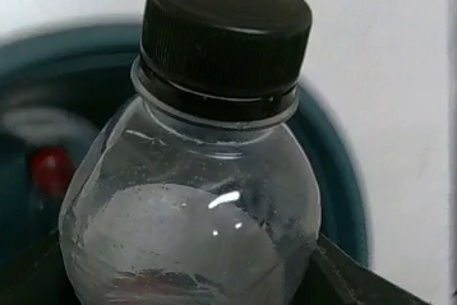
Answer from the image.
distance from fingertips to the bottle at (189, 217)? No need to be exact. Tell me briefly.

About 5 centimeters straight-line.

